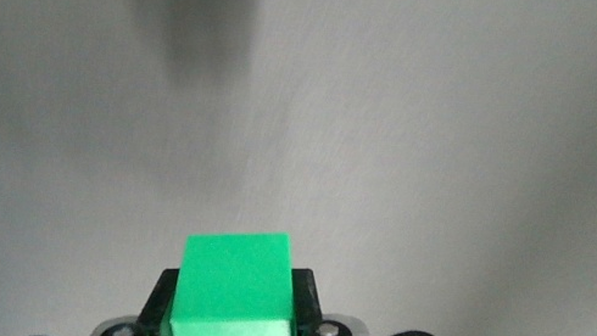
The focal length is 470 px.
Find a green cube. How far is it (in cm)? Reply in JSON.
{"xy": [235, 309], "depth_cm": 13.1}
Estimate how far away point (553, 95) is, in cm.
22.2
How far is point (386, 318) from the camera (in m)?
0.32
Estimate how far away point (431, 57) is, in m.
0.21
